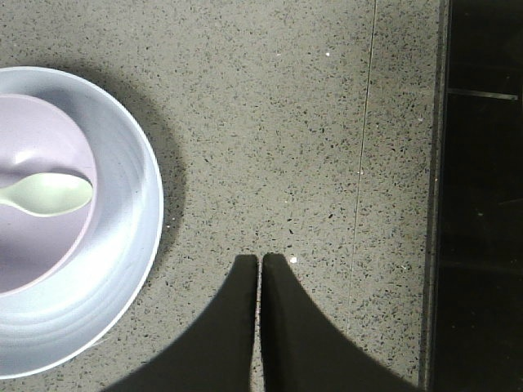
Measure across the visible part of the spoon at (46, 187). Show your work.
True size ≈ 3.4 cm
Opposite edges: (46, 172), (46, 216)
Apparent size = 216 - 172 = 44 px
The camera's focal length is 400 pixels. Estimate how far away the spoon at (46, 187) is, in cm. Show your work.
Depth = focal length * true size / apparent size = 400 * 3.4 / 44 = 30.9 cm
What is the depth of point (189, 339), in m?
0.073
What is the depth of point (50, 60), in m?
0.346
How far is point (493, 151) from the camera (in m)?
0.315
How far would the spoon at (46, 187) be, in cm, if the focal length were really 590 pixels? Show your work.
Depth = focal length * true size / apparent size = 590 * 3.4 / 44 = 45.6 cm
